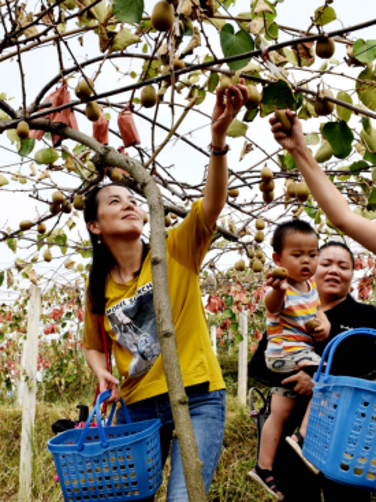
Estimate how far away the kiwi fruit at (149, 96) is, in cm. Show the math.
Edges: (148, 85), (148, 108)
Physical size ≈ 6.2 cm
Size in pixels = 108 - 85 = 23 px
Focal length ≈ 520 px
Distance from the camera = focal length × physical size / size in pixels = 520 × 6.2 / 23 = 140.2 cm
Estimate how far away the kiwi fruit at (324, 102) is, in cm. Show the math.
Edges: (323, 89), (323, 116)
Physical size ≈ 5.9 cm
Size in pixels = 116 - 89 = 27 px
Distance from the camera = focal length × physical size / size in pixels = 520 × 5.9 / 27 = 113.6 cm
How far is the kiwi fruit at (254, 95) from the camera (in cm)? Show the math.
Edges: (253, 84), (251, 109)
Physical size ≈ 6.1 cm
Size in pixels = √((253 - 251)² + (109 - 84)²) = 25 px
Distance from the camera = focal length × physical size / size in pixels = 520 × 6.1 / 25 = 126.9 cm
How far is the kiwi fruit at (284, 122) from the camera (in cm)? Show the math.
Edges: (277, 109), (290, 135)
Physical size ≈ 7.2 cm
Size in pixels = √((290 - 277)² + (135 - 109)²) = 29 px
Distance from the camera = focal length × physical size / size in pixels = 520 × 7.2 / 29 = 129.1 cm
